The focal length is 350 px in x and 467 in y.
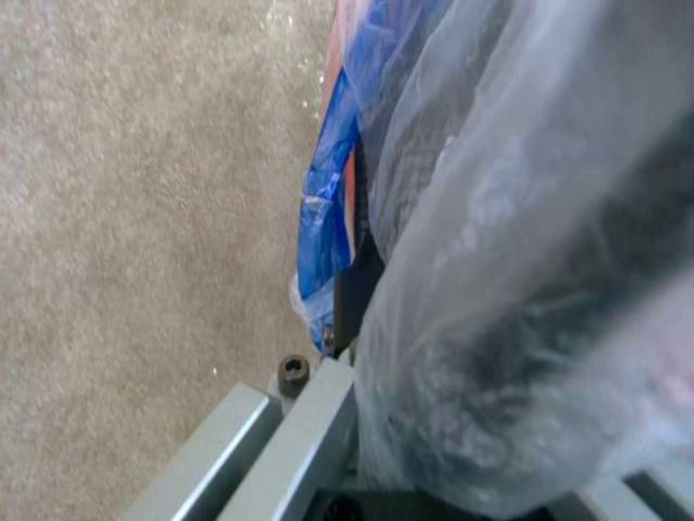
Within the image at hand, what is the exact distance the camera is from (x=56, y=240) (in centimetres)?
30.0

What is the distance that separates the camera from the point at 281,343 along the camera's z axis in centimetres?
33.7

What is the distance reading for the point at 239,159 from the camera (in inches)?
13.35

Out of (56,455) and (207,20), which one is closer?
(56,455)

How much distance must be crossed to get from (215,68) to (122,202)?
0.419ft

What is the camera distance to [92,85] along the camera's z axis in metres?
0.314

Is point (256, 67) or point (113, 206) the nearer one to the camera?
point (113, 206)

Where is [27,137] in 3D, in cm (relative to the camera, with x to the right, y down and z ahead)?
(-27.4, -7.9, 30.0)

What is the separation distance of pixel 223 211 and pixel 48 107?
0.161m

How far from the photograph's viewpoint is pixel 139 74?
0.324 meters

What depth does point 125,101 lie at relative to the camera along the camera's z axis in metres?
0.319

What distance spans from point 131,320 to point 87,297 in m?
0.039

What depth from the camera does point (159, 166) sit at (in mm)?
322

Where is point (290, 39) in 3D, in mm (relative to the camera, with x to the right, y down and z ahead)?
(-56, -168, 357)

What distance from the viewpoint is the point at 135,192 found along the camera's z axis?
31.6cm

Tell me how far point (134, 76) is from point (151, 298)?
15.5 centimetres

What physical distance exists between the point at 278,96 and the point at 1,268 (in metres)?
0.261

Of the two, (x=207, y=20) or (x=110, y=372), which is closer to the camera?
(x=110, y=372)

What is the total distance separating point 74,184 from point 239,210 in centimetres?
14.0

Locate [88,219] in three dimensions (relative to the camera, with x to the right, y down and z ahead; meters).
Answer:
(-0.226, -0.027, 0.306)

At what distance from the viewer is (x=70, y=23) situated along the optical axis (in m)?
0.313
